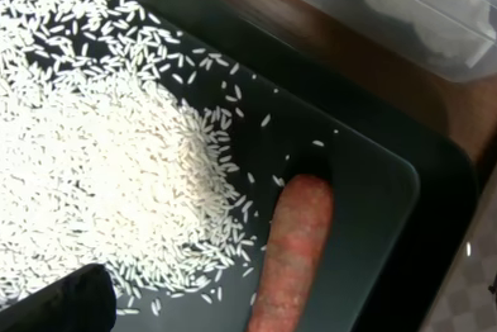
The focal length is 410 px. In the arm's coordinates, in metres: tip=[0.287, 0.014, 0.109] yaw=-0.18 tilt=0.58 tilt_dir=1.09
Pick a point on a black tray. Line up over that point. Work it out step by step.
Black tray: at (402, 175)
Spot straight below the gripper: (257, 225)
Gap right in the picture ≈ 0.078 m
Gap up in the picture ≈ 0.026 m
Picture right, in the arm's axes = (cos(yaw), sin(yaw)) = (cos(-0.18), sin(-0.18)) = (0.984, -0.179)
Picture up, in the arm's axes = (-sin(yaw), cos(yaw)) = (0.179, 0.984)
Move = gap right × picture right + gap up × picture up = 0.078 × (0.984, -0.179) + 0.026 × (0.179, 0.984) = (0.081, 0.012) m
Goal = tip + move = (0.287, 0.014) + (0.081, 0.012) = (0.368, 0.026) m
Distance to move = √(0.081² + 0.012²) = 0.082 m
Lined up before the move (within 0.02 m)? 0.082 ≥ 0.02, so no
